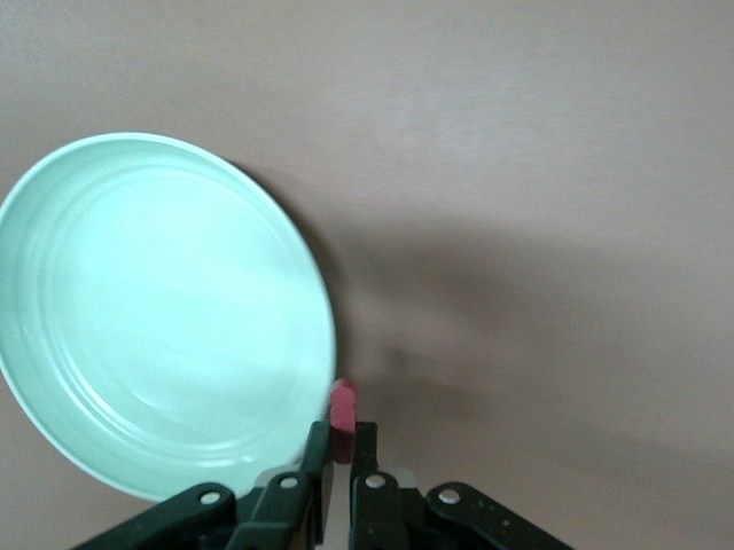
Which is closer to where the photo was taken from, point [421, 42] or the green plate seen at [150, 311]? point [421, 42]
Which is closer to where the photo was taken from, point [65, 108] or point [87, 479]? point [65, 108]
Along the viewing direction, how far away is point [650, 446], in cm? 22.2
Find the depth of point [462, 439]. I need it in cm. 23.9
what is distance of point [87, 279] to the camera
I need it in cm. 24.7
